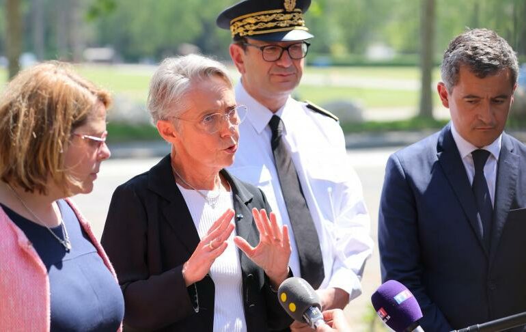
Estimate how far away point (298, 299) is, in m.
5.205
